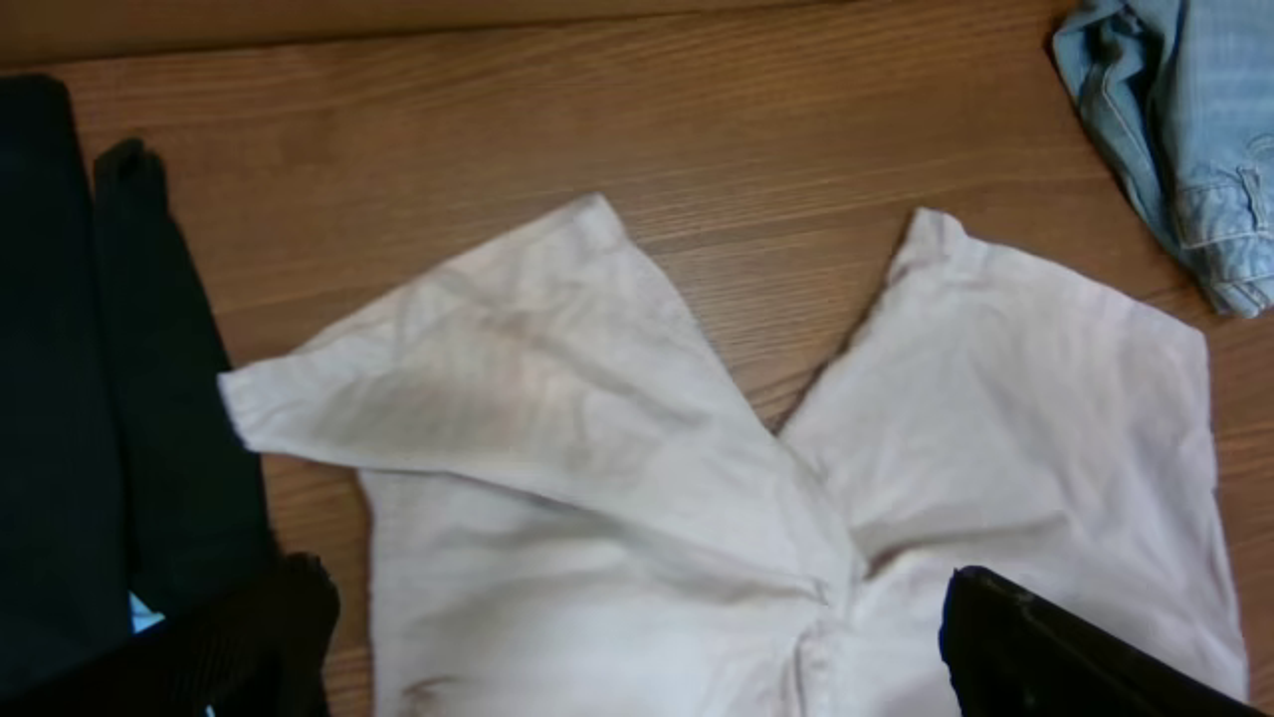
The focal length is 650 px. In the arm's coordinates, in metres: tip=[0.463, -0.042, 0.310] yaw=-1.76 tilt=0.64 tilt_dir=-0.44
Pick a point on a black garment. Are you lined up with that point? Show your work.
Black garment: at (130, 475)
Where the gripper would land if it went straight down: (547, 492)
Offset right in the image: about -0.230 m
Offset up in the image: about 0.010 m
Image right, in the arm's axes = (cos(yaw), sin(yaw)) = (cos(-1.76), sin(-1.76)) = (-0.188, -0.982)
Image up, in the arm's axes = (-sin(yaw), cos(yaw)) = (0.982, -0.188)
Move = offset right * image right + offset up * image up = -0.230 * (-0.188, -0.982) + 0.010 * (0.982, -0.188) = (0.053, 0.224) m
New position = tip + move = (0.463, -0.042) + (0.053, 0.224) = (0.516, 0.182) m
Distance to move = sqrt(0.053^2 + 0.224^2) = 0.230 m
Lined up (within 0.02 m)? 0.230 >= 0.02, so no
